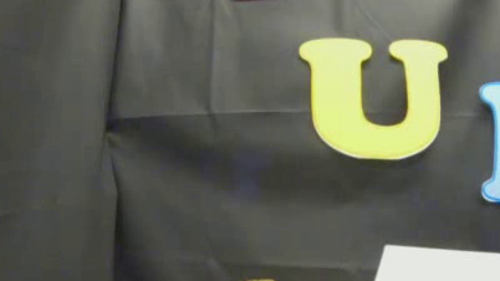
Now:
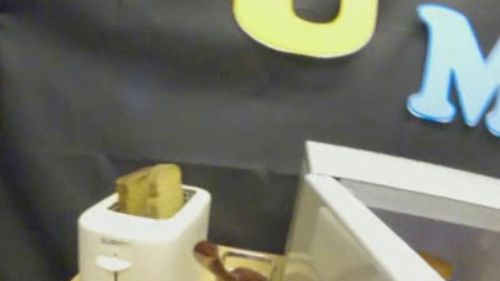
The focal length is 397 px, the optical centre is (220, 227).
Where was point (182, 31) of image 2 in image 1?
[270, 145]
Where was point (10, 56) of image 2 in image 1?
[125, 172]
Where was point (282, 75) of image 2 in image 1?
[363, 177]
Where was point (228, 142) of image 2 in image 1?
[320, 244]
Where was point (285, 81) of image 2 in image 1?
[366, 183]
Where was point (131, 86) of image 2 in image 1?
[234, 198]
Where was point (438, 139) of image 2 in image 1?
out of view
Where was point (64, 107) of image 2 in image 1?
[178, 217]
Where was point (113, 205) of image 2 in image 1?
out of view
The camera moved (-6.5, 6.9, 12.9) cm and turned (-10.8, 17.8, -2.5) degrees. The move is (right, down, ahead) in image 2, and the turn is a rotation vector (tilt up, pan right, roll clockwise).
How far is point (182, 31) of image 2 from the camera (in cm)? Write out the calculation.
Match in image 1: (270, 145)
Lens distortion: too large to triangulate
Depth ≈ 72.0 cm
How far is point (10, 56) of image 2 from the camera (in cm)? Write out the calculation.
Match in image 1: (125, 172)
Lens distortion: too large to triangulate
Depth ≈ 70.4 cm
